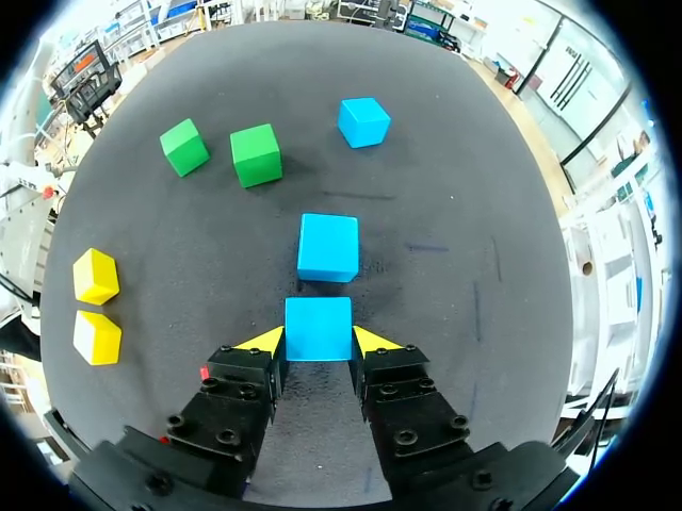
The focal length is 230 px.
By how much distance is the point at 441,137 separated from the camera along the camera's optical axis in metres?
0.19

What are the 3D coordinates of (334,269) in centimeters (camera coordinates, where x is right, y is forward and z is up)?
(0.3, 10.7, -1.0)

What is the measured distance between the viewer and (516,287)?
141mm

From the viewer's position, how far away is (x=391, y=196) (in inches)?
6.17

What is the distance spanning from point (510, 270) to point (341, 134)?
189mm

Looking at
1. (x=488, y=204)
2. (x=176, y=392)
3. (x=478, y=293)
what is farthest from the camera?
(x=488, y=204)

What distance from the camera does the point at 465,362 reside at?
0.396 ft

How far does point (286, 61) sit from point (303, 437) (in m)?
0.38

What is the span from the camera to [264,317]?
12.3cm

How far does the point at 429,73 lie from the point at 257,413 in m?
0.41

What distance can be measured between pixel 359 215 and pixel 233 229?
3.31 inches

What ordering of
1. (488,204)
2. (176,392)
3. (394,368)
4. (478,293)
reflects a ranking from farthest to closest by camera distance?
1. (488,204)
2. (478,293)
3. (176,392)
4. (394,368)

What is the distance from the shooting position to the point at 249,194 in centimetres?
14.8

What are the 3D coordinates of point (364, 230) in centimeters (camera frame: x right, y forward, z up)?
(2.5, 14.6, 1.2)

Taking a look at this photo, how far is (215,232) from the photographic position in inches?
5.40

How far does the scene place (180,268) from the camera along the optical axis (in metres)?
0.13

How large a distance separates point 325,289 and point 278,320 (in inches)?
1.32

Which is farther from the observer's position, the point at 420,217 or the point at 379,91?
the point at 379,91

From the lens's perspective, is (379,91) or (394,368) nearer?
(394,368)

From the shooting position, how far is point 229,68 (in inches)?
8.18

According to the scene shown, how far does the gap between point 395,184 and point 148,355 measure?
220 mm

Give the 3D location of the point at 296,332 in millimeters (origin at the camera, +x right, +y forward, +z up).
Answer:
(-14, 97, -38)
